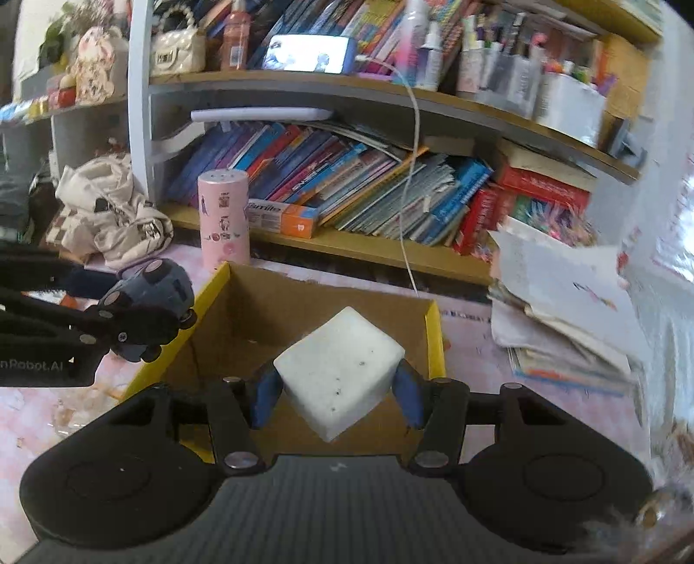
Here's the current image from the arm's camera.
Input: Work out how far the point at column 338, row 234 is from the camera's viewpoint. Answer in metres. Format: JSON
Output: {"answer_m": 0.605}
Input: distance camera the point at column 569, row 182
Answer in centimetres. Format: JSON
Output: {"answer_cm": 47.8}
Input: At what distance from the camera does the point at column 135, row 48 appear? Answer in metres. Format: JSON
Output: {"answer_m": 0.374}
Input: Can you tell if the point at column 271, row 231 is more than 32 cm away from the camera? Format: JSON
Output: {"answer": true}
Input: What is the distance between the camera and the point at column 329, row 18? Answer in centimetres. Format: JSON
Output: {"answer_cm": 40.5}
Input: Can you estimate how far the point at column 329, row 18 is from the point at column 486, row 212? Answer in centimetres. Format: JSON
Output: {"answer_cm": 45.4}
